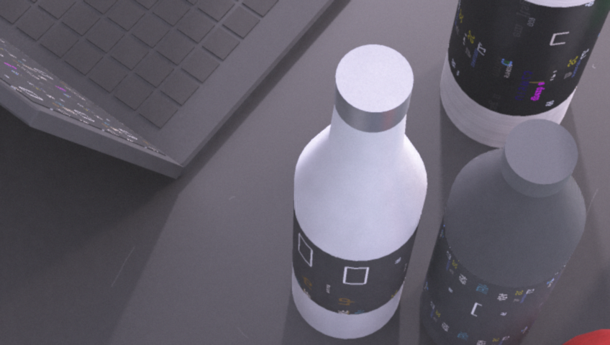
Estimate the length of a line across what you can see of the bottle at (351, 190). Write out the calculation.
Actual span: about 5.8 cm
Opposite edges: (294, 189), (425, 193)
Span in the image = sqrt((425 - 294)^2 + (193 - 189)^2) = 131 px
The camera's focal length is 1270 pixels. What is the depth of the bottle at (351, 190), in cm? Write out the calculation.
Depth = focal length * actual span / span in the image = 1270 * 5.8 / 131 = 56.2 cm
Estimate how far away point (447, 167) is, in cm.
72.8
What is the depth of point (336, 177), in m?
0.536
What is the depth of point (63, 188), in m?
0.718
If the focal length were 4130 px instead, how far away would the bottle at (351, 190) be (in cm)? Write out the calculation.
Depth = focal length * actual span / span in the image = 4130 * 5.8 / 131 = 182.9 cm
